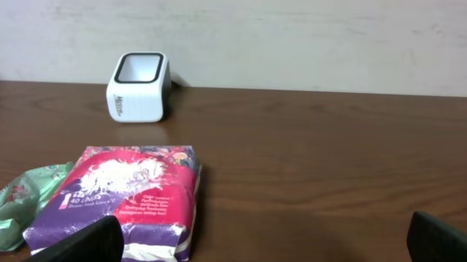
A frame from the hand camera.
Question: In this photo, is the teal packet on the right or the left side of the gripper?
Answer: left

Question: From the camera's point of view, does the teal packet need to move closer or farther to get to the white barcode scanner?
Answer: farther

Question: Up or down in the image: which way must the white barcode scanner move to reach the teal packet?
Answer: down

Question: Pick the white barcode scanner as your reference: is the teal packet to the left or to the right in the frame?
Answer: left

